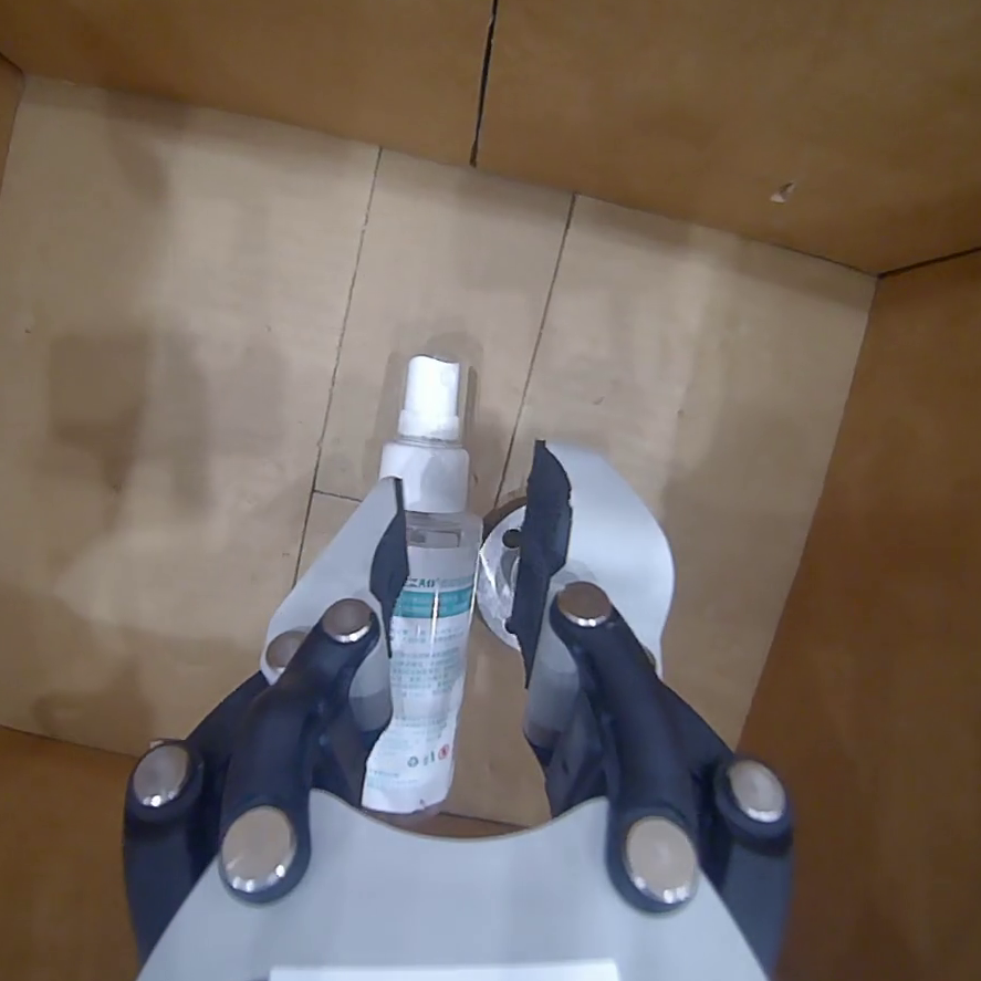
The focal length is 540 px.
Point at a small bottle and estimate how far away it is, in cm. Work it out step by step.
Location: (409, 763)
Opposite edges: (414, 816), (437, 359)
Apparent size = sqrt((437 - 414)^2 + (816 - 359)^2) = 458 px
Physical size: about 13.3 cm
Distance from the camera = focal length * physical size / apparent size = 540 * 13.3 / 458 = 15.7 cm
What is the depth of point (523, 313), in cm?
16.7
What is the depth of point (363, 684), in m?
0.085
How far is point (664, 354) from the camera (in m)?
0.174
